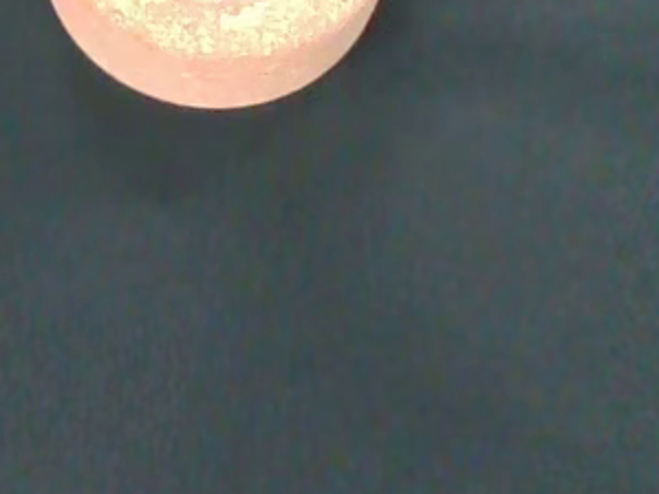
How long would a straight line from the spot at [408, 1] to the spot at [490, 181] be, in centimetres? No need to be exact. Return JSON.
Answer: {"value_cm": 5}
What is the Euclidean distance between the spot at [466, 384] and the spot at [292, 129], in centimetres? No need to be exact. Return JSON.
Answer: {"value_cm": 7}
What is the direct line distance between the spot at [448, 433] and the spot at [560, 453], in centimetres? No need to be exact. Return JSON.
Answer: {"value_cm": 2}
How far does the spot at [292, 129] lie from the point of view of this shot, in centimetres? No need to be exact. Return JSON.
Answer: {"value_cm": 29}
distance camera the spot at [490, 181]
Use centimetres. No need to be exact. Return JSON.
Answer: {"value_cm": 30}
